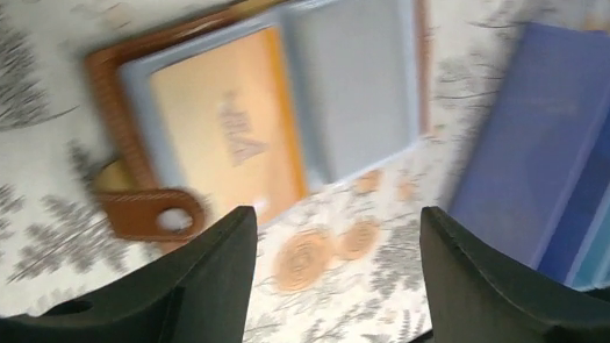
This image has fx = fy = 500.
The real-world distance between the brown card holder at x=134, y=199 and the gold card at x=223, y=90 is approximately 5.1 centimeters.
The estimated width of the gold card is 5.2 centimeters.
